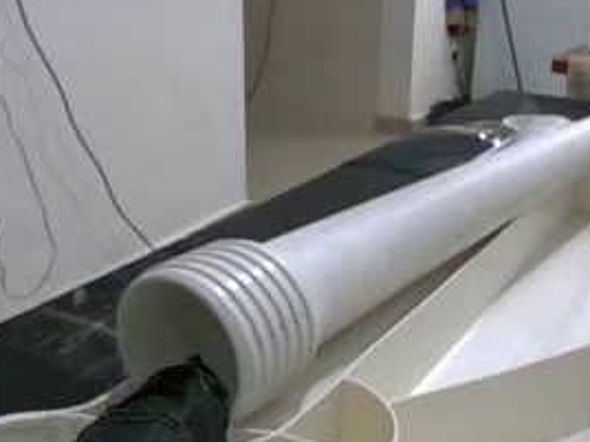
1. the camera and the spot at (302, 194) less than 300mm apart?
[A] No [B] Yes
A
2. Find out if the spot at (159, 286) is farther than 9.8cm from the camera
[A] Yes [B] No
A
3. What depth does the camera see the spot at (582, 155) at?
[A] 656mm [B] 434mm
B
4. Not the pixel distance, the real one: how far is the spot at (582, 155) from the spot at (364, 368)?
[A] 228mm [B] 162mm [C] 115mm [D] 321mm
A
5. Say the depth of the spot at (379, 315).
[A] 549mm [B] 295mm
B
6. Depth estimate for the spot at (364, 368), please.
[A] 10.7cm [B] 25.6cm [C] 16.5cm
B
